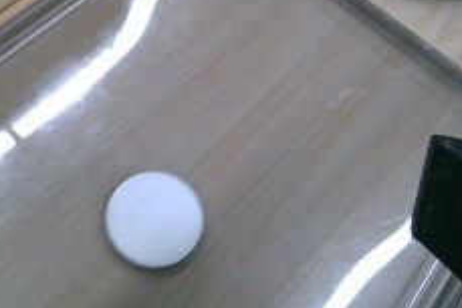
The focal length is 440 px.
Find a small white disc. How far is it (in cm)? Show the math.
Location: (156, 216)
Endpoints: (105, 219), (202, 219)
Size in the image = 202 − 105 = 97 px
Physical size ≈ 3.5 cm
Depth = focal length × physical size ÷ size in the image = 440 × 3.5 ÷ 97 = 15.9 cm
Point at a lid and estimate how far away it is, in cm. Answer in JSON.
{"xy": [202, 65], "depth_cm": 19.3}
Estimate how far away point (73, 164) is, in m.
0.170
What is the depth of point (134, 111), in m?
0.181
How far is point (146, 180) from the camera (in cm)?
16.5
